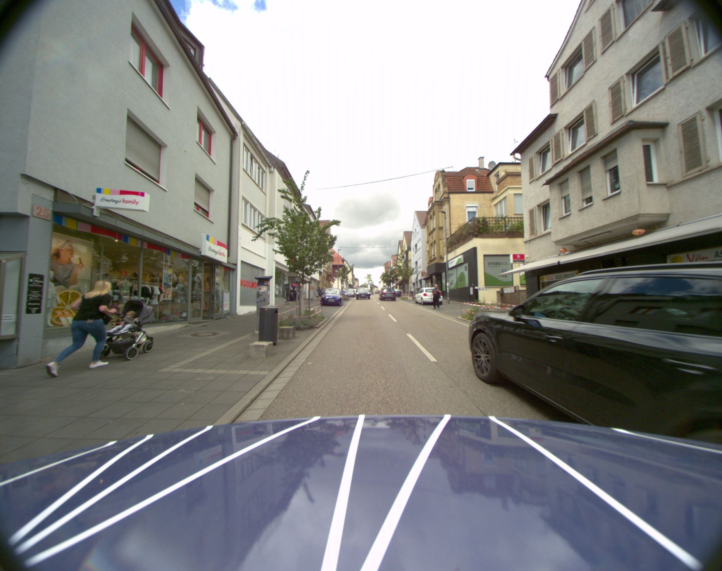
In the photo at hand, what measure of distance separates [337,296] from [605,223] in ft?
53.1

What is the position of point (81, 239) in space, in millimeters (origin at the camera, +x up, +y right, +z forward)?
(1307, -7577, 6830)

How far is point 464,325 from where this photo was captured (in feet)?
36.6

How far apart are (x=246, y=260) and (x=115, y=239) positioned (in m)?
7.61

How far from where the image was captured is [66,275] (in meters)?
6.44

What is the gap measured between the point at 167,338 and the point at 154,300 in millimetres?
1318

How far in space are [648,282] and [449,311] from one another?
32.1ft

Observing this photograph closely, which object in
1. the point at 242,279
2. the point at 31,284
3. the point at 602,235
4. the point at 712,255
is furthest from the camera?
the point at 242,279

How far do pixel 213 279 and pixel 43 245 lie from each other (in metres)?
6.12

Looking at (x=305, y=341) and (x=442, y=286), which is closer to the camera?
(x=305, y=341)

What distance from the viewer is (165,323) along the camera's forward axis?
8.83 meters

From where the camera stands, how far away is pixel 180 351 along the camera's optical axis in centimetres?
640

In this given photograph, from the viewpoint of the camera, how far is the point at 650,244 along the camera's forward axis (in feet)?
23.1

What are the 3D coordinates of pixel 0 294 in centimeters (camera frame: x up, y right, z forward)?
(-11, -639, 448)

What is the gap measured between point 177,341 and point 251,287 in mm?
7836

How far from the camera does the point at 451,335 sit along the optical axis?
8.88 metres

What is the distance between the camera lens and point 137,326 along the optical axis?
5.38 m

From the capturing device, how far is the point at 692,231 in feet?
21.5

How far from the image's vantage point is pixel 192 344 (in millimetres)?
7237

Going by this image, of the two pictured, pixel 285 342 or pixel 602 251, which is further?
pixel 602 251

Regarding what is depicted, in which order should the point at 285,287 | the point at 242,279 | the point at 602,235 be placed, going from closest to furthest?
the point at 602,235
the point at 242,279
the point at 285,287

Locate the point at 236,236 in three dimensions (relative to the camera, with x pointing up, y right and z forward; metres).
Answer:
(2.71, -6.55, 13.20)

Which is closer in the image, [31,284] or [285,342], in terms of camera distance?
[31,284]
